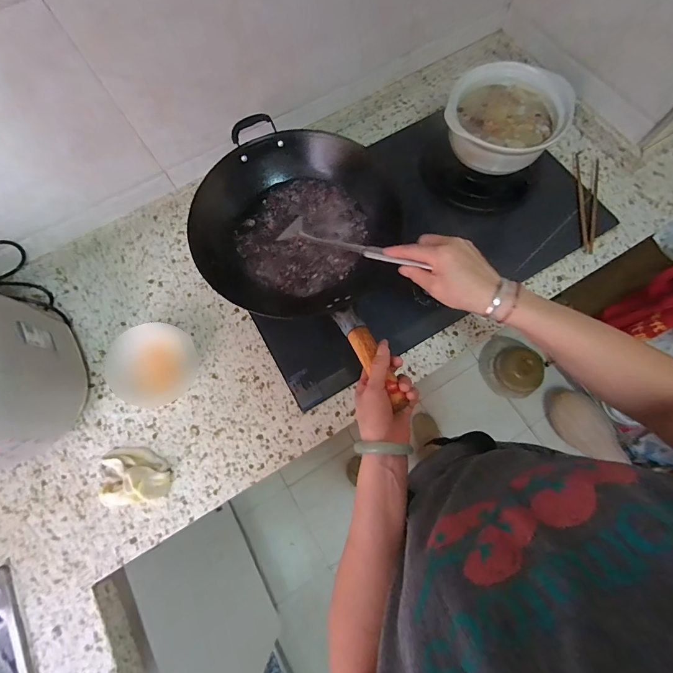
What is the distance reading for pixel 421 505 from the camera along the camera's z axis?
38.6cm

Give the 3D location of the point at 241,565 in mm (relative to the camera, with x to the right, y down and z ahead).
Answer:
(-311, 744, 1203)

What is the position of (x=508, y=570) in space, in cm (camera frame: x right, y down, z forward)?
(11.7, 15.8, 25.0)

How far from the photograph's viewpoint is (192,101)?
1.946 feet

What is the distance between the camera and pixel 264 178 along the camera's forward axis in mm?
634

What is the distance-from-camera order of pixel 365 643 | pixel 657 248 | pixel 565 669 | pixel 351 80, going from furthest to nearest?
pixel 657 248, pixel 351 80, pixel 365 643, pixel 565 669

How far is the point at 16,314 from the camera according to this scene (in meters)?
0.563

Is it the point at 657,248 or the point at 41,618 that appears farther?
the point at 657,248

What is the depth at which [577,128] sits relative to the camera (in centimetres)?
76.0

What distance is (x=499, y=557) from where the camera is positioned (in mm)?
259

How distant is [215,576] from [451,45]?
1623mm

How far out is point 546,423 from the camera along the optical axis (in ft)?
4.334

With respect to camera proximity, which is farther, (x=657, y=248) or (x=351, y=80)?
(x=657, y=248)

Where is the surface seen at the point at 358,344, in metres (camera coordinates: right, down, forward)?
(0.030, 0.008, 0.475)

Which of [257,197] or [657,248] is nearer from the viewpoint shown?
[257,197]

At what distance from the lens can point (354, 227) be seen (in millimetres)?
621

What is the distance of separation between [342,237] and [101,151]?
441 millimetres

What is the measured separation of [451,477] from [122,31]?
0.728 meters

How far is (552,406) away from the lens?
128.8cm

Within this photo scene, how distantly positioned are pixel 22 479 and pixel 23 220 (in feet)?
1.490

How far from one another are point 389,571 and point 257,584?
105.8 cm

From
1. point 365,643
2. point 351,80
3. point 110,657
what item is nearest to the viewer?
point 365,643

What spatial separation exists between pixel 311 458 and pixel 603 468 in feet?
3.844
